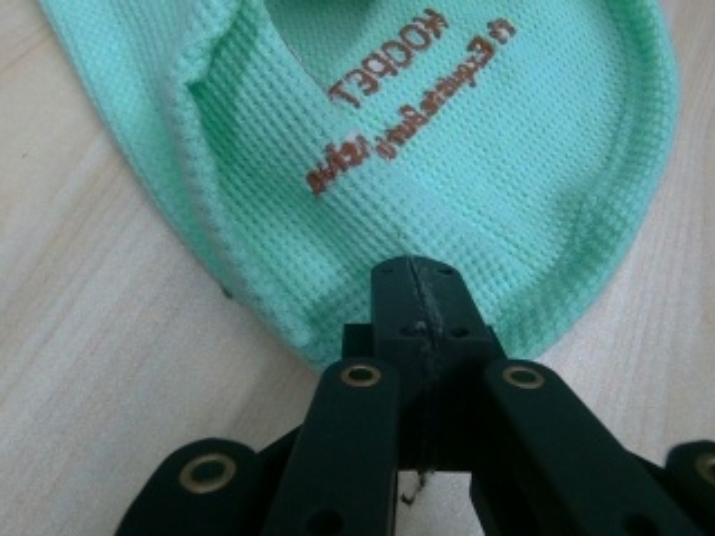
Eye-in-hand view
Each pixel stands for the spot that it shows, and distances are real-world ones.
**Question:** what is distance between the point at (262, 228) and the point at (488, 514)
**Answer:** 2.5 in

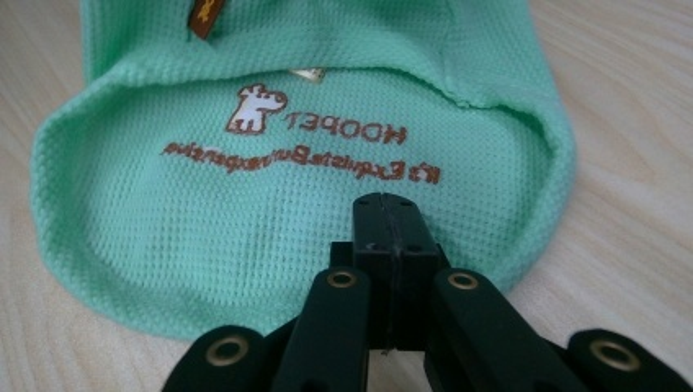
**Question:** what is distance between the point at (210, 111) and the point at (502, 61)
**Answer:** 4.0 in

